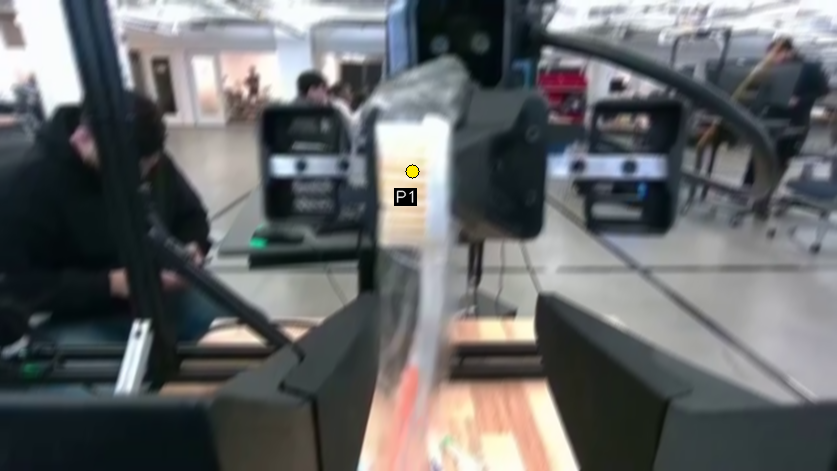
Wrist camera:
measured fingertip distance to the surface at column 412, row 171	4 cm
